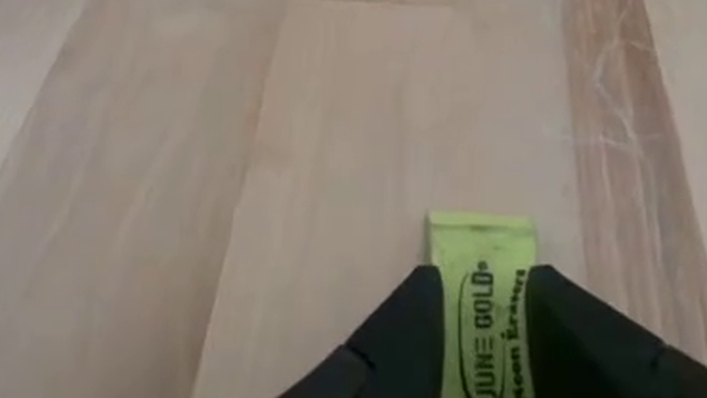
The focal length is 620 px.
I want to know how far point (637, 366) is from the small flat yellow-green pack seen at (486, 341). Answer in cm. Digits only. 3.6
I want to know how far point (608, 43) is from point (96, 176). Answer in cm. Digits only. 11.8
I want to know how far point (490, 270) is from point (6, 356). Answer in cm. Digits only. 8.1
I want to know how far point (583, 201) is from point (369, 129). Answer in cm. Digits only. 4.7
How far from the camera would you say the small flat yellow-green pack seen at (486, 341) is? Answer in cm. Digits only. 10.0
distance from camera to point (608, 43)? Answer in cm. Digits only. 14.5
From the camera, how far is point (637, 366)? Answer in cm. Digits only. 6.6
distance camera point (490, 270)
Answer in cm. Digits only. 10.7
